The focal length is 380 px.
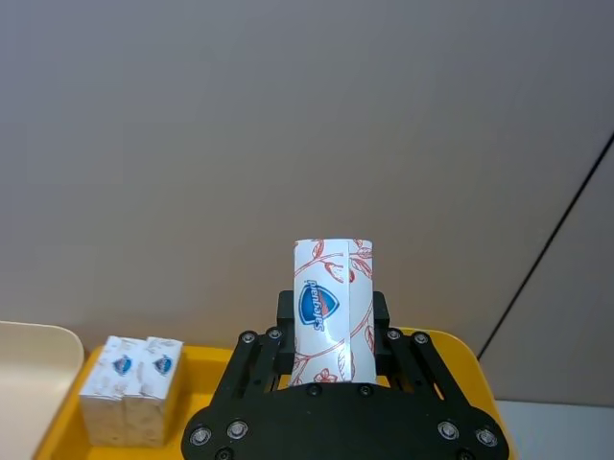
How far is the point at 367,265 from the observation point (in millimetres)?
161

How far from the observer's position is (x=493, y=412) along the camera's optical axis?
1.073 feet

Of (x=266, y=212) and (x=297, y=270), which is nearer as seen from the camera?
(x=297, y=270)

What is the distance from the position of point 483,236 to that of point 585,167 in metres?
0.086

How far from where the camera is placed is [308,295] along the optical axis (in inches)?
6.05

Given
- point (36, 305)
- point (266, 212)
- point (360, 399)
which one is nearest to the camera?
point (360, 399)

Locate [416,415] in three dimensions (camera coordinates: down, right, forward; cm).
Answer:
(5.4, 3.2, 10.9)

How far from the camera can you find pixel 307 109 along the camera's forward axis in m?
0.251

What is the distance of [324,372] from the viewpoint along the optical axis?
0.143m

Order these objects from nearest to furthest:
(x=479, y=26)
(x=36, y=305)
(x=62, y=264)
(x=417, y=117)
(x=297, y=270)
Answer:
(x=297, y=270), (x=479, y=26), (x=417, y=117), (x=62, y=264), (x=36, y=305)

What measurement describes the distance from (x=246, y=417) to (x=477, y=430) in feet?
0.219

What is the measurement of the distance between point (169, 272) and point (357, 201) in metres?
0.183

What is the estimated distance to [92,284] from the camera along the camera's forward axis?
1.167 ft

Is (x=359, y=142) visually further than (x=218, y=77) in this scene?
Yes

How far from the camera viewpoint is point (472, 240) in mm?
315

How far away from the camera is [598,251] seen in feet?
1.047

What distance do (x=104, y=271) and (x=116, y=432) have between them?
0.505 feet

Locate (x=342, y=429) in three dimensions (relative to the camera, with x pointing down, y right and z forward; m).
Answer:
(0.057, 0.010, 0.106)

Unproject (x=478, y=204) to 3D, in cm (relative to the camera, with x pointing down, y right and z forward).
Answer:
(-2.0, 13.3, 29.4)

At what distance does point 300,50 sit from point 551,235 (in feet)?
0.817

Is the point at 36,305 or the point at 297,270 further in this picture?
the point at 36,305

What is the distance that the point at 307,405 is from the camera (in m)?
0.114

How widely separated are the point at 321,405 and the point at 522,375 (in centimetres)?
41.9
